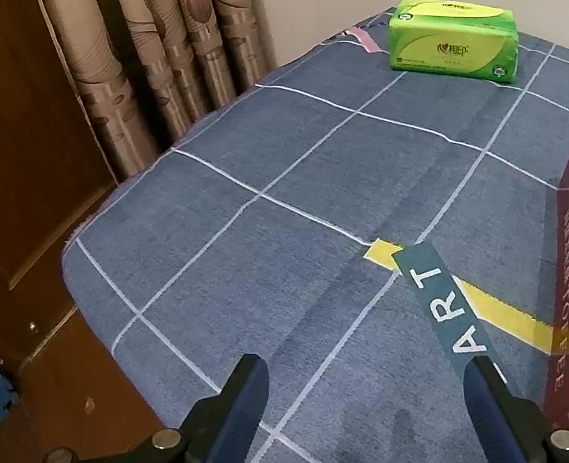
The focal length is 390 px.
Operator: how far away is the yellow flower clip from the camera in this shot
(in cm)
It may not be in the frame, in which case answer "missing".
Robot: missing
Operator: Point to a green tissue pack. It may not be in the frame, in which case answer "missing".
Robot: <452, 40>
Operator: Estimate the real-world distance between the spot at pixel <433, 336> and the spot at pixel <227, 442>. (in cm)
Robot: 15.0
